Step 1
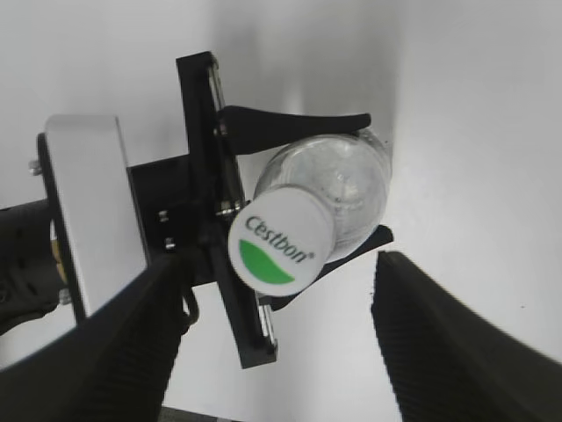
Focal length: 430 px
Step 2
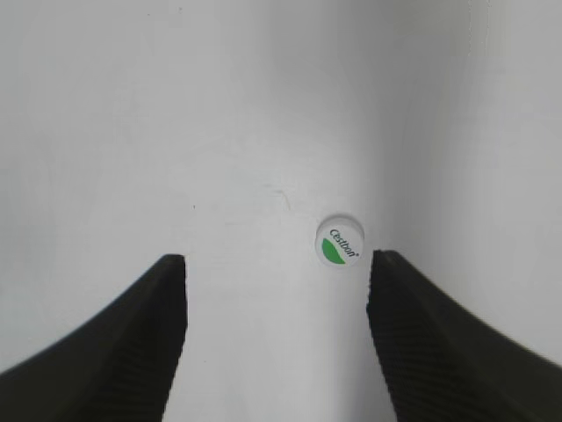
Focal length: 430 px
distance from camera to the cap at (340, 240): 27.9 centimetres
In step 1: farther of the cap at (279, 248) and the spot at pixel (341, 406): The spot at pixel (341, 406)
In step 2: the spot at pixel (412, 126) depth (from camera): 26.2 centimetres
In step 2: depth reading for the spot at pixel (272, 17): 25.5 centimetres
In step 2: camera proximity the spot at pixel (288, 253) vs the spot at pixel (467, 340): The spot at pixel (467, 340)
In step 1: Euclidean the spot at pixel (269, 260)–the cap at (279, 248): 0.5 centimetres
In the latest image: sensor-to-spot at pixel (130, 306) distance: 8.9 centimetres
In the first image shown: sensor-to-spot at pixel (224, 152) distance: 21.3 centimetres
